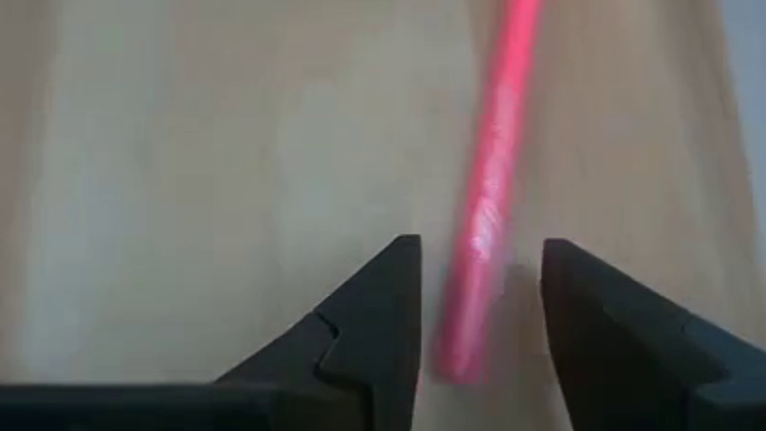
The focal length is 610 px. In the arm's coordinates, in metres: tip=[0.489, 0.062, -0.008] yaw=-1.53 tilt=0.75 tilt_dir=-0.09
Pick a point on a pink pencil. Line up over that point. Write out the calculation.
Pink pencil: at (500, 113)
Going straight down, the gripper lands at: (480, 265)
Error right in the image: about 0.005 m
Error up in the image: about 0.032 m
Image right, in the arm's axes = (cos(yaw), sin(yaw)) = (cos(-1.53), sin(-1.53)) = (0.041, -0.999)
Image up, in the arm's axes = (-sin(yaw), cos(yaw)) = (0.999, 0.041)
Move = error right * image right + error up * image up = 0.005 * (0.041, -0.999) + 0.032 * (0.999, 0.041) = (0.032, -0.004) m
Target = tip + move = (0.489, 0.062) + (0.032, -0.004) = (0.521, 0.058) m
Distance to move = sqrt(0.032^2 + (-0.004)^2) = 0.032 m
Already lined up (within 0.02 m)? 0.032 >= 0.02, so no
